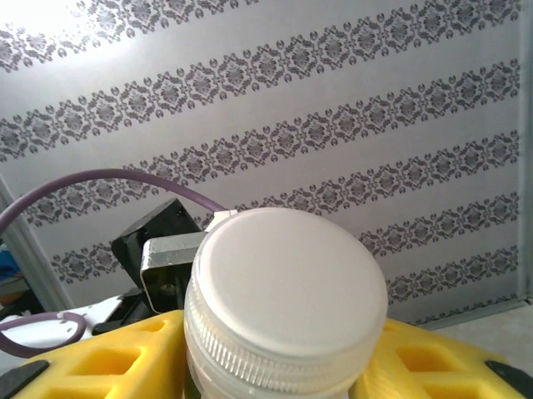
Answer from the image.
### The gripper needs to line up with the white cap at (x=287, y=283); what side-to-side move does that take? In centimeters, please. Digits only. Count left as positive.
-0.4

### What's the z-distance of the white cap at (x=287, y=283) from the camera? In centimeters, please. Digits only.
6.6

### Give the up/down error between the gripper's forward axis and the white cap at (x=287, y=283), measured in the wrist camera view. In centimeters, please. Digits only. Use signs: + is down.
-2.9

